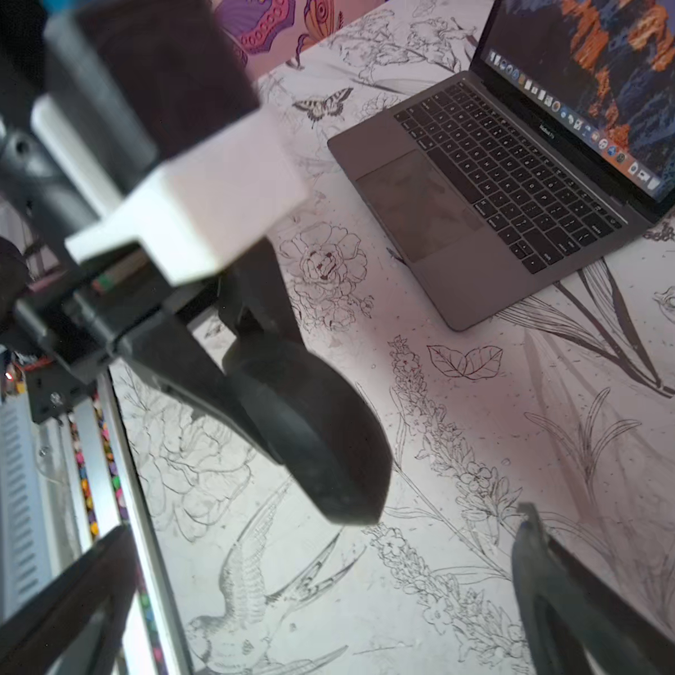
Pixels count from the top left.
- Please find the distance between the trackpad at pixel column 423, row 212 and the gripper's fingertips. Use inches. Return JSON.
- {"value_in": 15.2}
